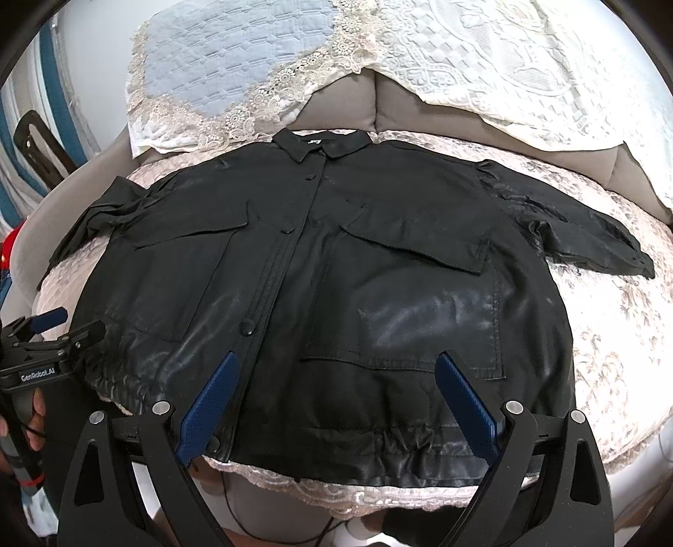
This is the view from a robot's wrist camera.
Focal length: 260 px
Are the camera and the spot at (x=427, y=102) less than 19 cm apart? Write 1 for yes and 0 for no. 0
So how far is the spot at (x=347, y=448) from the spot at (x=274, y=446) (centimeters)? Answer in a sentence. It comes to 4.9 cm.
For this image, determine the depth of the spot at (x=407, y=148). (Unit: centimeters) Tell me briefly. About 39.0 cm from the camera.
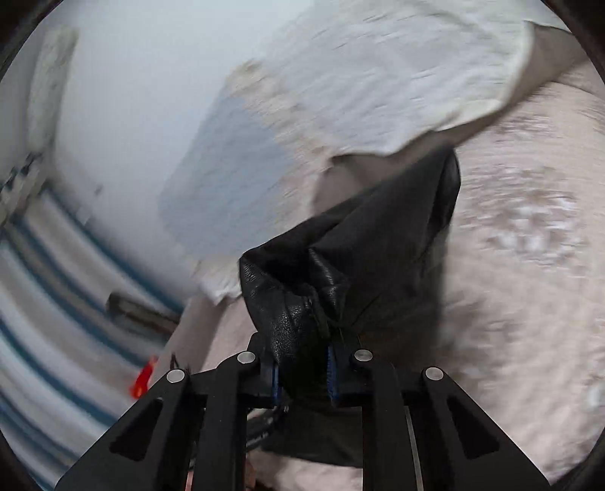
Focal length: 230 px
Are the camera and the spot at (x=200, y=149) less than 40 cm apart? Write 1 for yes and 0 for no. 0
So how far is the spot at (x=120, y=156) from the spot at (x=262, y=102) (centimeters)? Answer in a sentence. It comes to 80.8 cm.
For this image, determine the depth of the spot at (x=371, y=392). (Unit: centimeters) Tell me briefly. About 6.2 cm from the camera.
